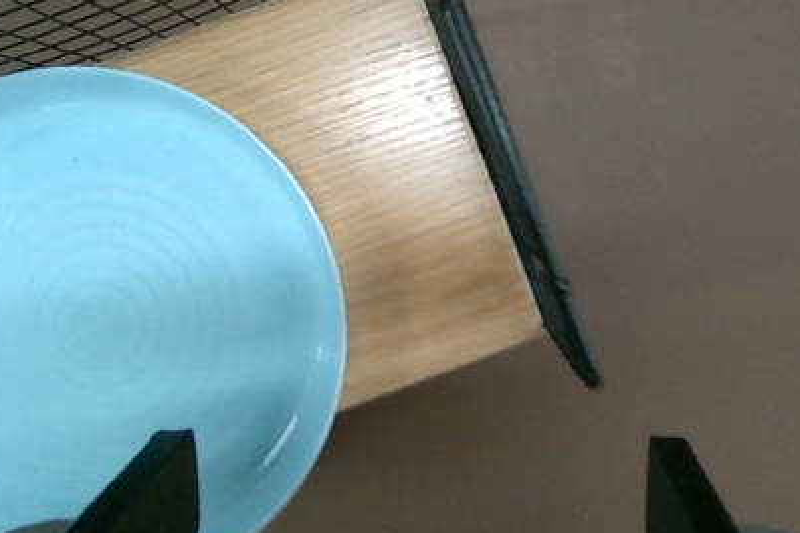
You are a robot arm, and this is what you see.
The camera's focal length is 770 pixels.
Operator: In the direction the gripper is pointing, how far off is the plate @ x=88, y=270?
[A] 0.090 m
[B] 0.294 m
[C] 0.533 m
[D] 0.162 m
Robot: A
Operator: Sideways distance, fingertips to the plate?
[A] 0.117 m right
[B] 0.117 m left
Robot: B
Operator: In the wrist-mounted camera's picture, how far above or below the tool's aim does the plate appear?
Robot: 0.019 m up.
